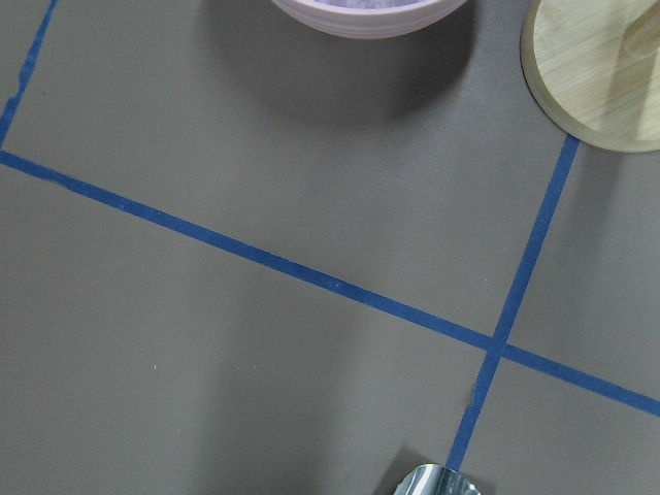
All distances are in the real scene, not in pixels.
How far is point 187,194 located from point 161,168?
0.028 m

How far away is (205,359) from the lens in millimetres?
341

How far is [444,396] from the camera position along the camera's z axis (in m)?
0.331

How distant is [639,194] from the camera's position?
333 mm

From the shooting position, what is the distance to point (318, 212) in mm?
344

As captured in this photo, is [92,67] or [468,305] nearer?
[468,305]

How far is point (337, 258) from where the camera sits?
1.119ft

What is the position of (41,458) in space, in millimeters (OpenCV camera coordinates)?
(-209, 154, 343)

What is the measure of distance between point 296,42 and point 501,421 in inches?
12.14

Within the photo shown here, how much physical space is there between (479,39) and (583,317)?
21.1cm

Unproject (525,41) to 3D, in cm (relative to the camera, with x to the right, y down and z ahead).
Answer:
(13.9, -14.5, 33.7)

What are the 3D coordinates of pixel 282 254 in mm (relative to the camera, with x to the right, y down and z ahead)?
(-35, 6, 343)

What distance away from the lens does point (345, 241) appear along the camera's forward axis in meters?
0.342

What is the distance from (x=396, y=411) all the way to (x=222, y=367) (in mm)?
127

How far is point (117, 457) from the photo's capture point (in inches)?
13.39

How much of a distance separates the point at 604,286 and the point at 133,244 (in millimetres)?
337

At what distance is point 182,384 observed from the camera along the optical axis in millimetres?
341

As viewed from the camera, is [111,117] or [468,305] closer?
[468,305]

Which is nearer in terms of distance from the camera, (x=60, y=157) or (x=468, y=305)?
(x=468, y=305)

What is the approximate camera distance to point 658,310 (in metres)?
0.328

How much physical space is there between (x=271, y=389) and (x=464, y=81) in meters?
0.261
